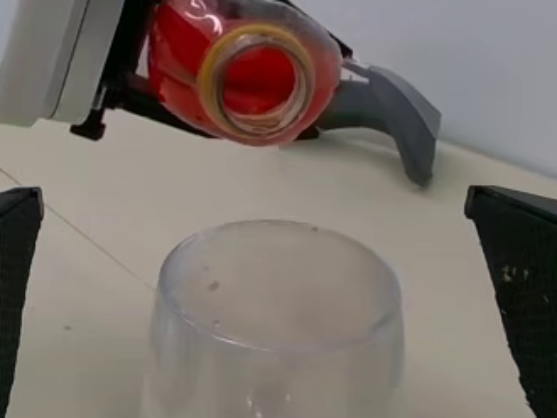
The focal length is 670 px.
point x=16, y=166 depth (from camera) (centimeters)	59.8
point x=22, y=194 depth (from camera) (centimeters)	9.3
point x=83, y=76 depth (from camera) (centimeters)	18.6
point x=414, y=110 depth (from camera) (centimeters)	63.6
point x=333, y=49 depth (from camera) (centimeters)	18.8
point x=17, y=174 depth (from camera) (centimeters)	58.3
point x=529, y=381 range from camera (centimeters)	9.3
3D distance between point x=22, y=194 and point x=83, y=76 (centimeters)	10.2
